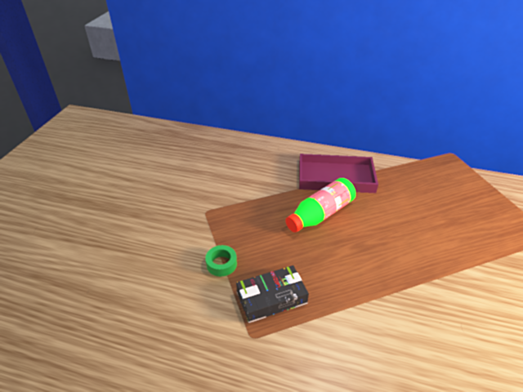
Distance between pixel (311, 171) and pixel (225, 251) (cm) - 28.1 cm
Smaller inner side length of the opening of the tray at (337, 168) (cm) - 8.1 cm
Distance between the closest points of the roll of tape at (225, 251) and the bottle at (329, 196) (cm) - 10.9 cm
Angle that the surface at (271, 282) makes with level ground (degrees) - 0 deg
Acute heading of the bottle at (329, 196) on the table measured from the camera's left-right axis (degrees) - 41 deg
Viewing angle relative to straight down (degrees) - 48 deg
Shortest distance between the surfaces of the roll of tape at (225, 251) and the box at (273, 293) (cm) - 3.6 cm
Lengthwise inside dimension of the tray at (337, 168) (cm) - 14.4 cm
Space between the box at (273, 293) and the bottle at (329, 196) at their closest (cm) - 7.9 cm
